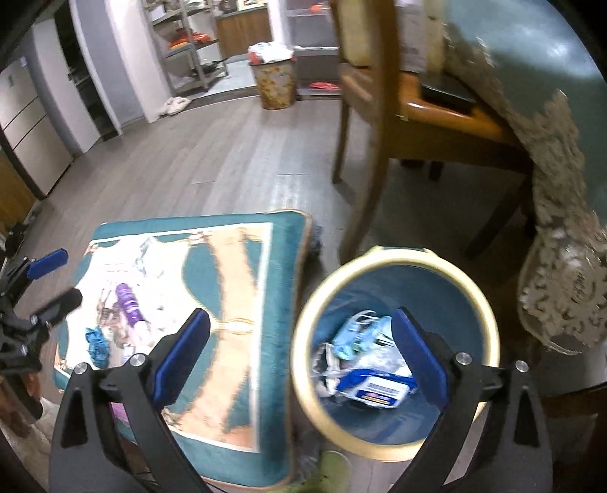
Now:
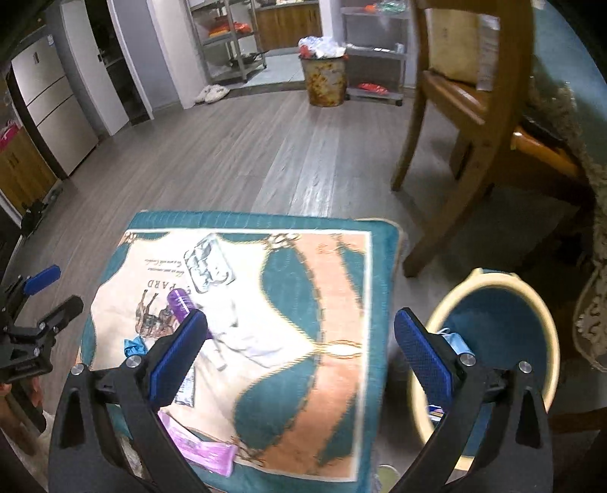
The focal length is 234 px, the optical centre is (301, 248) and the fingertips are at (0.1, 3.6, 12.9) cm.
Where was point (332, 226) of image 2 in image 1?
[239, 220]
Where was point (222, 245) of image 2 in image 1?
[156, 246]
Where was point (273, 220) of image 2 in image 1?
[195, 221]
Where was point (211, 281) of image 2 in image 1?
[147, 276]
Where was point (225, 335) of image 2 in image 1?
[153, 317]
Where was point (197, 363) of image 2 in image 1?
[135, 342]
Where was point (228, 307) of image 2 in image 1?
[158, 295]
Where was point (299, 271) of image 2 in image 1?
[210, 261]
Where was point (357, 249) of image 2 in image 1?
[257, 239]
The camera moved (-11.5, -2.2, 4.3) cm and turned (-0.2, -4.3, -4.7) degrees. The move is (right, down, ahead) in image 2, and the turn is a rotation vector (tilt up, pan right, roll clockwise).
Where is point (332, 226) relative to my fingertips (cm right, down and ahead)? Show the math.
In image 1: (239, 220)
Lens distortion: small
With the camera's turn undone = (239, 220) rotated by (0.2, 4.3, 4.7) degrees = (260, 215)
Shift in x = 260 − 332 = -72 px
Pixels from centre = 260 − 301 = -41 px
Depth = (focal length × move right − pixels from centre × move ahead) / shift = (234 × (-11.5) − (-41) × 4.3) / (-72) = (-2691 − (-176.3)) / (-72) = -2514.7 / (-72) = 34.9 cm
Right of the camera ≈ 4.8 cm
Down from the camera ≈ -3.4 cm
From the fingertips = (right, down, depth) − fingertips = (4.8, -3.4, 34.9) − (0.1, 3.6, 12.9) = (4.7, -7.0, 22.0) cm
Between the fingers? no
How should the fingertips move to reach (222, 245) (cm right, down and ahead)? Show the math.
In image 1: (156, 246)
Lens distortion: too large to triangulate
Estimated depth ≈ 35.0 cm
Right of the camera ≈ -12.3 cm
Down from the camera ≈ -0.4 cm
From the fingertips = (right, down, depth) − fingertips = (-12.3, -0.4, 35.0) − (0.1, 3.6, 12.9) = (-12.4, -4.0, 22.1) cm
Between the fingers? no
